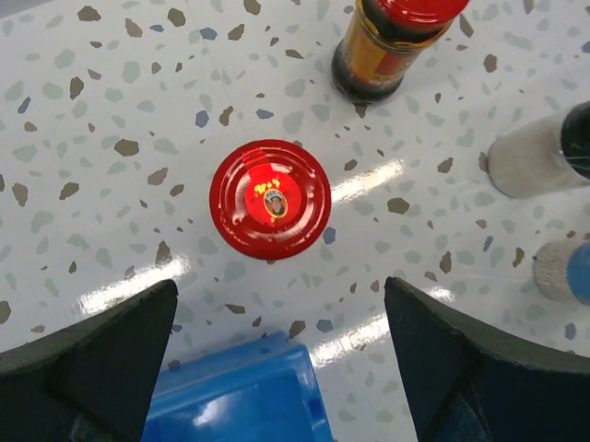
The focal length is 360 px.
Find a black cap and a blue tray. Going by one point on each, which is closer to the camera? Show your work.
Black cap: pixel (576, 124), depth ≈ 24.9 cm
Blue tray: pixel (273, 404), depth ≈ 28.7 cm
Depths: 24.9 < 28.7
Closer to the camera: black cap
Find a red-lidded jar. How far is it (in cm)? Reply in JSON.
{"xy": [390, 31], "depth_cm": 22.7}
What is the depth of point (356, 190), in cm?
33.5
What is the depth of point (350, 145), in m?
0.34
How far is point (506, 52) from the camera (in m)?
0.36
